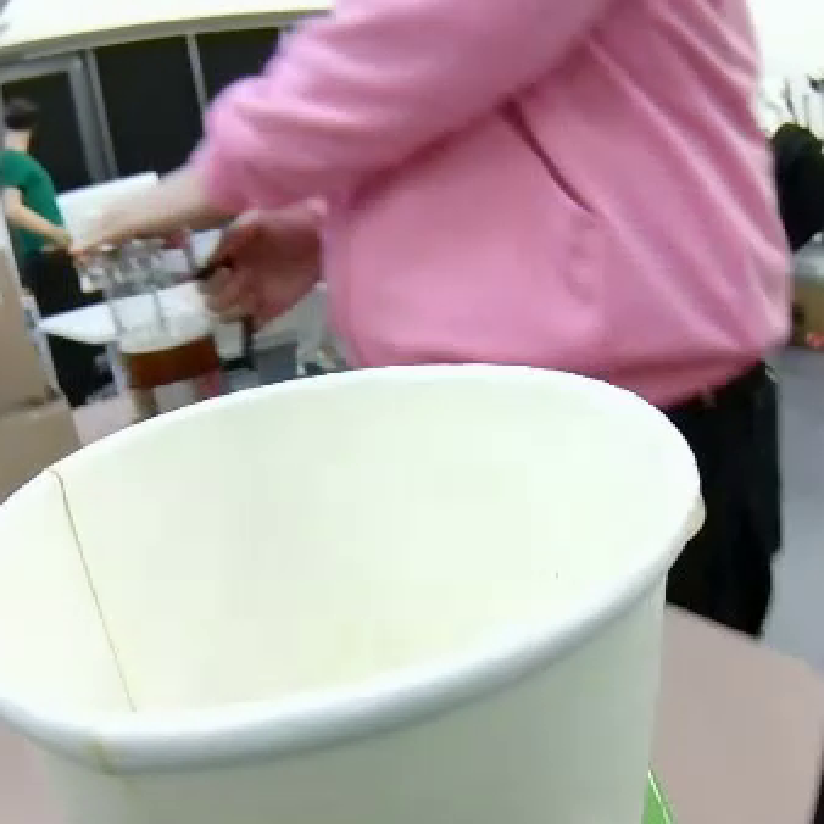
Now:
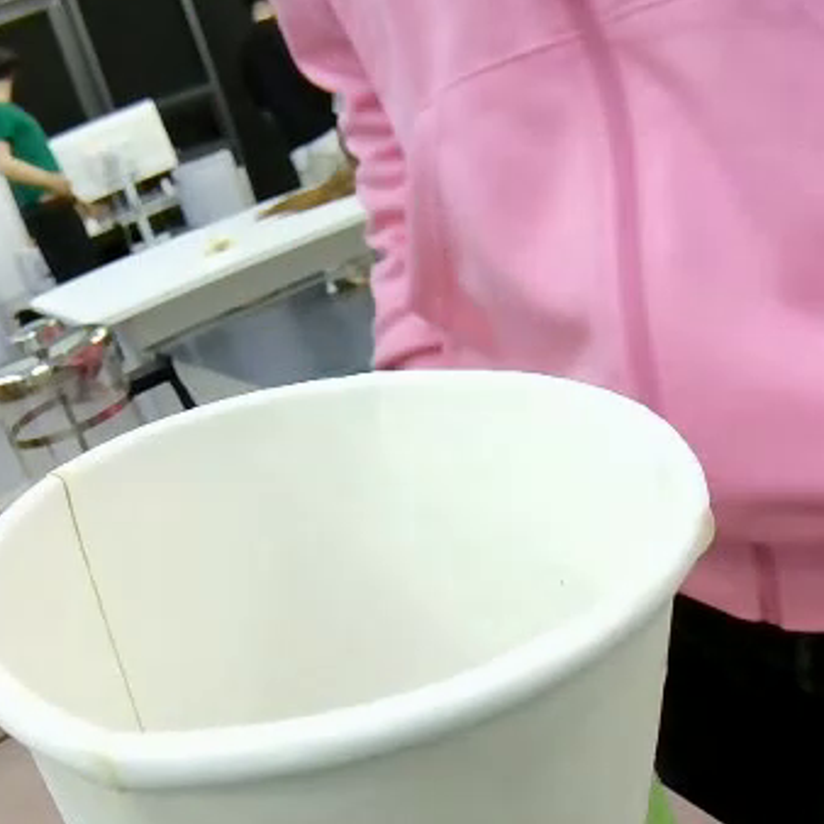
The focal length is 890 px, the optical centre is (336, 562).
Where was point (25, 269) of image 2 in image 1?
[18, 313]
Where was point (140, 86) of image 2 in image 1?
[144, 158]
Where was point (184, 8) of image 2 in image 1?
[195, 89]
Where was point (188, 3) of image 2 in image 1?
[201, 85]
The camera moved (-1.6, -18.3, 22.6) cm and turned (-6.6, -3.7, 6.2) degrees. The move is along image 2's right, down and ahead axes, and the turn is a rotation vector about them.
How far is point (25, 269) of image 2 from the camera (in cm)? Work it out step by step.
Same point in image 1: (18, 313)
Lens distortion: too large to triangulate
Depth by eye ≈ 543.1 cm
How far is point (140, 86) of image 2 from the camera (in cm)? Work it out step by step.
Same point in image 1: (144, 158)
Lens distortion: too large to triangulate
Depth by eye ≈ 537.9 cm
